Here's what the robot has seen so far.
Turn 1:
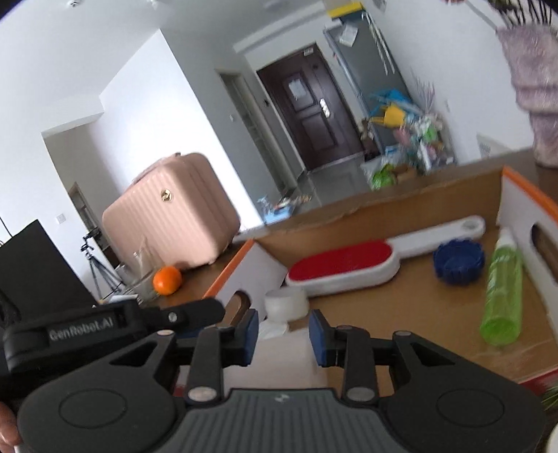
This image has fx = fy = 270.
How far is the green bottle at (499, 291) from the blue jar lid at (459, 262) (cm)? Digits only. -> 6.3
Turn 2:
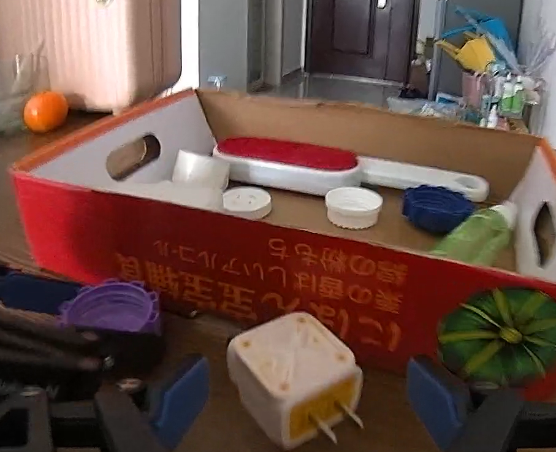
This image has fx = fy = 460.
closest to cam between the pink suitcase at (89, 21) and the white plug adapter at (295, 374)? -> white plug adapter
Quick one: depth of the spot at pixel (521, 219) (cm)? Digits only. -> 31.2
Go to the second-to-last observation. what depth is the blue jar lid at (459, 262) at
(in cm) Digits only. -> 20.6
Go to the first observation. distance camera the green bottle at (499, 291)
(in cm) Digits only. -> 14.4
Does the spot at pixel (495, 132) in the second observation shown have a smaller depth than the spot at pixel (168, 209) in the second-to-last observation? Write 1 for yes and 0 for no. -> 1
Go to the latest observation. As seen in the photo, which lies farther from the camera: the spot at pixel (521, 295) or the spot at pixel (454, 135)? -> spot at pixel (454, 135)
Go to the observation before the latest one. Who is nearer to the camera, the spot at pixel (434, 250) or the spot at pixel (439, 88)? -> spot at pixel (434, 250)
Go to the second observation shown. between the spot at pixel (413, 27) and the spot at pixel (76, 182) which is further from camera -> spot at pixel (413, 27)
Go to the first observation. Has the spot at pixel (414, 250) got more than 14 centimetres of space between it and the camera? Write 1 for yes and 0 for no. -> 1
